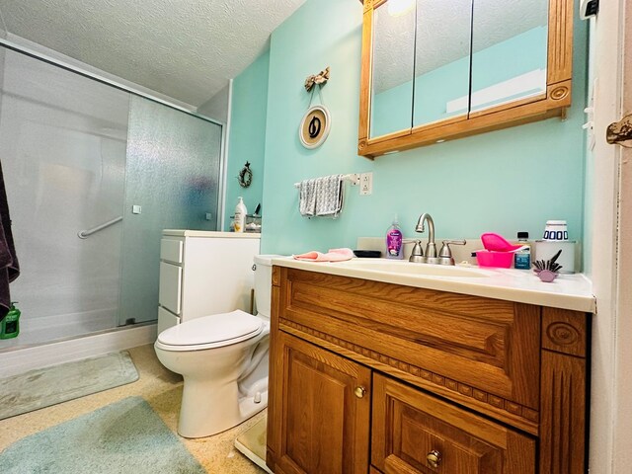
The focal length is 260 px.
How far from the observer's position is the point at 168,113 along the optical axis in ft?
7.14

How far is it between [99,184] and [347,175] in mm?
2184

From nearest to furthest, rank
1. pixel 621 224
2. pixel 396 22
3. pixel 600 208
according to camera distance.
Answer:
pixel 621 224
pixel 600 208
pixel 396 22

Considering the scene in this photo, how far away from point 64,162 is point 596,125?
3.07 metres

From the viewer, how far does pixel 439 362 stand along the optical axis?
52 cm

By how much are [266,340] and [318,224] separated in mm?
699

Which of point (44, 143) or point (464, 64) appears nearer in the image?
point (464, 64)

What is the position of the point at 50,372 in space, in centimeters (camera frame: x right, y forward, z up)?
(-161, 157, -83)

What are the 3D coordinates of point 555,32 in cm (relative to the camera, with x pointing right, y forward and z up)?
(74, 80, 63)

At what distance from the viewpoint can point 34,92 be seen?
1.96 meters

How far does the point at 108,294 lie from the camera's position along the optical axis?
87.6 inches

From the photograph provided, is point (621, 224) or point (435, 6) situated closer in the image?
point (621, 224)

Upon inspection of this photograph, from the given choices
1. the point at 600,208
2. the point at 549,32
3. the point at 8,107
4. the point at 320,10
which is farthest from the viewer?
the point at 8,107

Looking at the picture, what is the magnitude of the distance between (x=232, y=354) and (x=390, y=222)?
3.01 feet

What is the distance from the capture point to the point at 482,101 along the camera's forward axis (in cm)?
96

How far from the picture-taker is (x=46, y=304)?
211 cm

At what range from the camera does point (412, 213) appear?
1147mm

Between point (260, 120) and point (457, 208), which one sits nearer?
point (457, 208)

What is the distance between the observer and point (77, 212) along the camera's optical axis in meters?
2.16

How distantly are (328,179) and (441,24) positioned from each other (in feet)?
2.65

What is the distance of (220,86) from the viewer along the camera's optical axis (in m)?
2.50

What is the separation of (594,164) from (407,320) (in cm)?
49

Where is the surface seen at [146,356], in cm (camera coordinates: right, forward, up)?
(-121, 184, -86)
